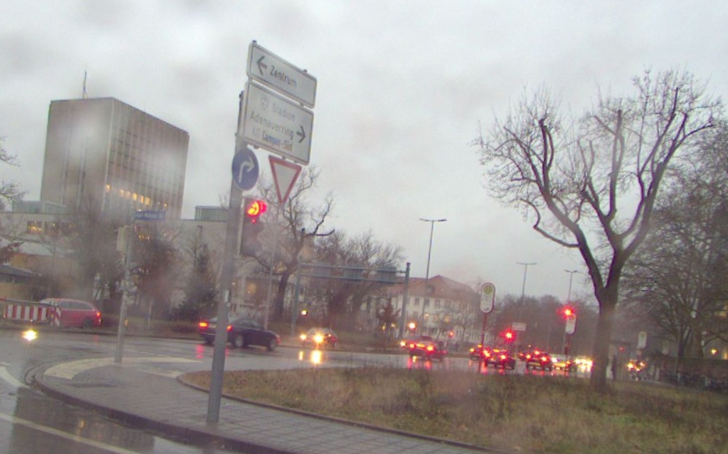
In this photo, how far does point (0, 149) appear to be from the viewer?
5351cm

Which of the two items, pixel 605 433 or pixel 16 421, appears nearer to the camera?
pixel 16 421

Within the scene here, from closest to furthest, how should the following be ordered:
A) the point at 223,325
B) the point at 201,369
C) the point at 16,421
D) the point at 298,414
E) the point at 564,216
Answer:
the point at 16,421, the point at 298,414, the point at 201,369, the point at 564,216, the point at 223,325

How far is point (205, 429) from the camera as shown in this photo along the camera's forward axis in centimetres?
994

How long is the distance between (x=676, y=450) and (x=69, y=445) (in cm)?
907

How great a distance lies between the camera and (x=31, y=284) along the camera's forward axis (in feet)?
227

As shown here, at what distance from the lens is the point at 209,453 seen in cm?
902

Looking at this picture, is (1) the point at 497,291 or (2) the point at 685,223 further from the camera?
(2) the point at 685,223

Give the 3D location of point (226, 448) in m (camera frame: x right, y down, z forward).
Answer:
(-1.75, 2.71, 9.47)

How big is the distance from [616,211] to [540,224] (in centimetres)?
277

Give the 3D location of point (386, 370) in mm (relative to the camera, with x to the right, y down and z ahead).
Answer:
(562, 3726, 20731)

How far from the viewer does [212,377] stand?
51.0ft

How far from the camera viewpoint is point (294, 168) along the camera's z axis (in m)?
11.9

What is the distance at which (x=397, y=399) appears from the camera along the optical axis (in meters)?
14.7

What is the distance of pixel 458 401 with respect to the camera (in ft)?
49.4

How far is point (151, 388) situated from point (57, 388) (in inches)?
72.9

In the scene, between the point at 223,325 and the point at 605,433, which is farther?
the point at 223,325

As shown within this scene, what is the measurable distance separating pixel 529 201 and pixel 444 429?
60.4 feet

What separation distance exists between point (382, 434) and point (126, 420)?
3803 millimetres

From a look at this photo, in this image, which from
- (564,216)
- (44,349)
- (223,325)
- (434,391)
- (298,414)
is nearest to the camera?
(298,414)

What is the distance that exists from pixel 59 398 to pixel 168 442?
3649 mm

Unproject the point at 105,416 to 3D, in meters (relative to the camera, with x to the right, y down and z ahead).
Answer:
(-3.79, 2.64, 10.67)

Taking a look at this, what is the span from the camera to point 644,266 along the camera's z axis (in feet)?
205
